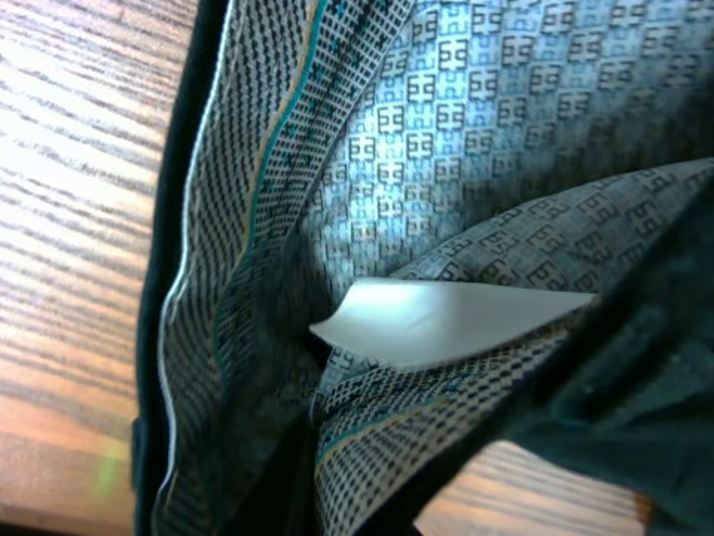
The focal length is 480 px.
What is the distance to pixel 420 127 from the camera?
11.0 centimetres

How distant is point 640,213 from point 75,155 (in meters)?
0.134

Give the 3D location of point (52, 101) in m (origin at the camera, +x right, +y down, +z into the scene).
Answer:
(-0.067, -0.037, 0.102)

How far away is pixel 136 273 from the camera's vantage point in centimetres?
13.2

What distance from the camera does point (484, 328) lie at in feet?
0.395

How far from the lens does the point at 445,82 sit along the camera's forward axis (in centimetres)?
10.4

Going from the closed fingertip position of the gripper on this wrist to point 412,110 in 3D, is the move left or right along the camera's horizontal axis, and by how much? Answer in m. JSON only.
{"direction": "right", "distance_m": 0.019}

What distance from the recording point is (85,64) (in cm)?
9.8

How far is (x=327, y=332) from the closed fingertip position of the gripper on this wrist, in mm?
43

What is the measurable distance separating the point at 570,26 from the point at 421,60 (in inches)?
1.17

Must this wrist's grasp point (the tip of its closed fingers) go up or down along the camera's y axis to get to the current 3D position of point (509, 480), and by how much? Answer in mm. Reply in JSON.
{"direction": "down", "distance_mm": 57}

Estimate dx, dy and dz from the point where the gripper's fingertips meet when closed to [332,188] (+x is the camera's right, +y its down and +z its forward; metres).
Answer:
(0.001, -0.053, 0.022)

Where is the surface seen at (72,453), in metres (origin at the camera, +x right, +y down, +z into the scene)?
(-0.115, 0.075, 0.186)

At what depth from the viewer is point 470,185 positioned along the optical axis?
0.118 m

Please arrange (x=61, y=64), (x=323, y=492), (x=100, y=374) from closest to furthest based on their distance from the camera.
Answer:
(x=323, y=492) → (x=61, y=64) → (x=100, y=374)

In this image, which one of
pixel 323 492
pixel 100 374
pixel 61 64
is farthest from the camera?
pixel 100 374

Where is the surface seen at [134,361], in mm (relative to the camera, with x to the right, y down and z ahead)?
(-73, 31, 154)

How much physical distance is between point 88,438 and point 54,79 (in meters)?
0.140

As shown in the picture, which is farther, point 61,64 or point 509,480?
point 509,480

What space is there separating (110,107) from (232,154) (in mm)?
33

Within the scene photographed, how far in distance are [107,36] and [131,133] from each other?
0.068 ft

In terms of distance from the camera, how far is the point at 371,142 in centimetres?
11.1

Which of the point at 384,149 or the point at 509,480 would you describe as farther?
the point at 509,480

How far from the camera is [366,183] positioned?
0.117 m

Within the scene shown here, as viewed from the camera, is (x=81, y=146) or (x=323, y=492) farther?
(x=81, y=146)

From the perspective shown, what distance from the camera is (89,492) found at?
0.675ft

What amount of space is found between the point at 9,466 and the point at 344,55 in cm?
21.2
